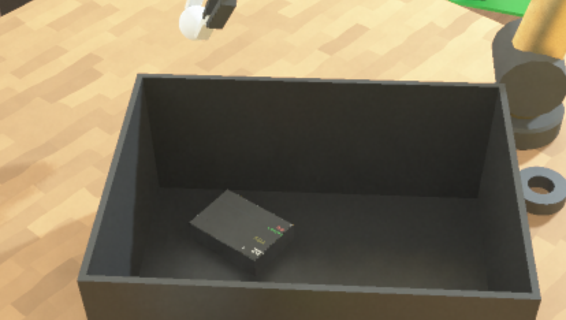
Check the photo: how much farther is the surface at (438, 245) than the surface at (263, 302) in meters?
0.246

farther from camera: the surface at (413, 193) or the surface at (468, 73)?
surface at (468, 73)

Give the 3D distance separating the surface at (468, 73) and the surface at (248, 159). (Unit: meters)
0.385

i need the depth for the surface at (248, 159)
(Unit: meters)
1.075

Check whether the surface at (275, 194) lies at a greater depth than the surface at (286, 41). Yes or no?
no

